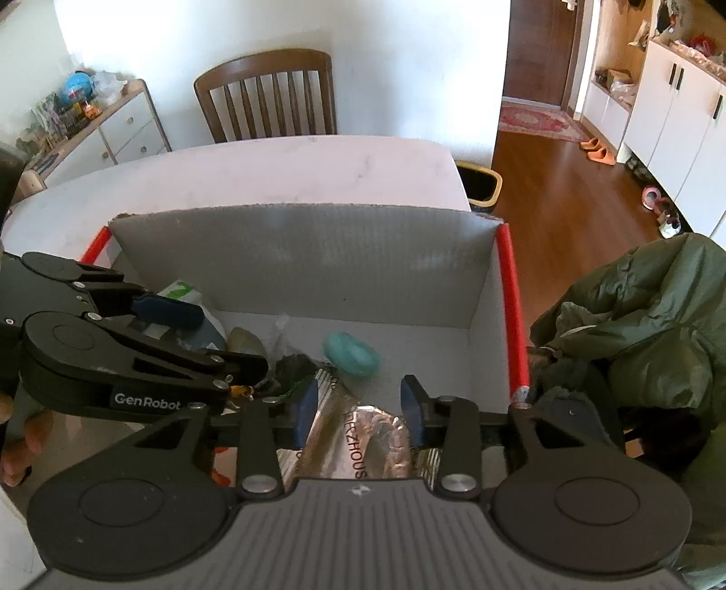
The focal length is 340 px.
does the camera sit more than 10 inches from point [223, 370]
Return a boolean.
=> False
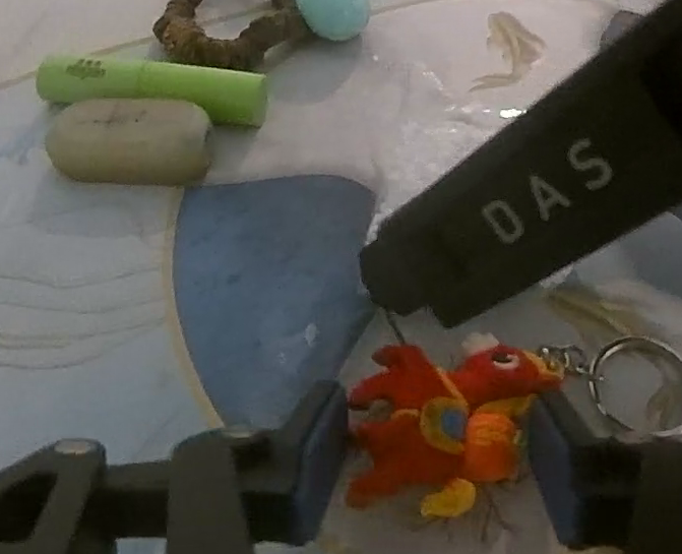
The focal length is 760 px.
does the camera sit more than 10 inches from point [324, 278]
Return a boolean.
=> False
